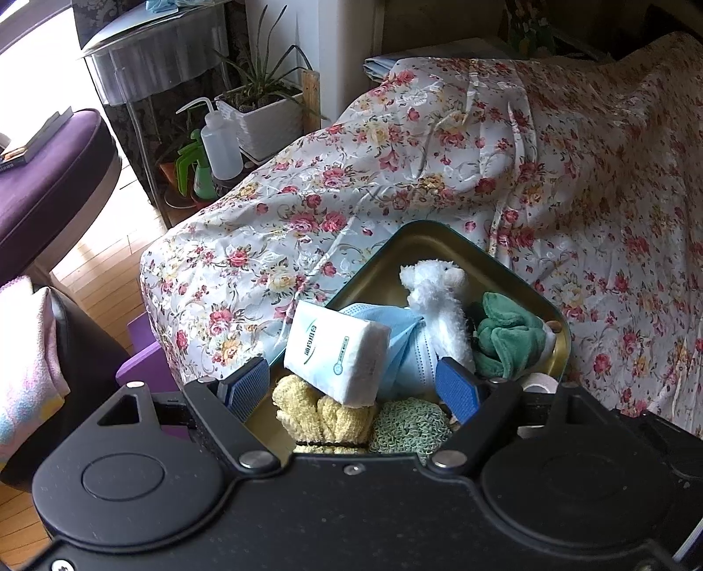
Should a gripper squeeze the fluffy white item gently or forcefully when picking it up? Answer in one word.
Gently
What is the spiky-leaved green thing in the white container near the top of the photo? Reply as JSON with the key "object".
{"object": "potted plant"}
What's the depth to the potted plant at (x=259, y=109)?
453mm
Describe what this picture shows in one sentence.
A black gripper with blue pads is held over a gold-coloured tray of soft items, which sits on a floral cloth in a room with potted plants nearby.
